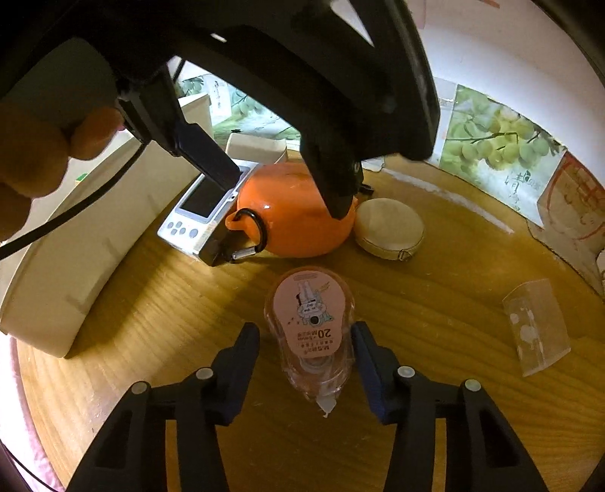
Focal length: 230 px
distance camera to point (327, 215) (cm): 12.6
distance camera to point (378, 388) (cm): 6.9
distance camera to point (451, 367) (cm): 10.9
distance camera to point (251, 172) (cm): 16.6
